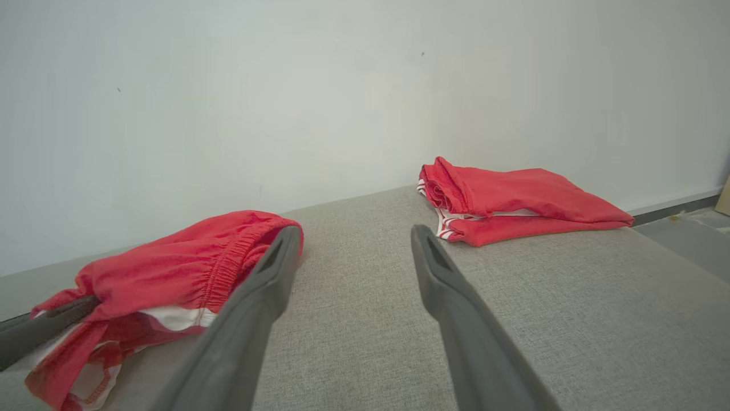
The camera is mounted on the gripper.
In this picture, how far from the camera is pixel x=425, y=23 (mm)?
513 mm
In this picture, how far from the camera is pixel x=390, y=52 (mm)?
525 mm
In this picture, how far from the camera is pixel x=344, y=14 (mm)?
492 mm
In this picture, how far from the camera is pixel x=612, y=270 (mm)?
245 mm
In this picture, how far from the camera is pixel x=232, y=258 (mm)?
221 mm
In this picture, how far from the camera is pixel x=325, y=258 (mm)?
309 mm
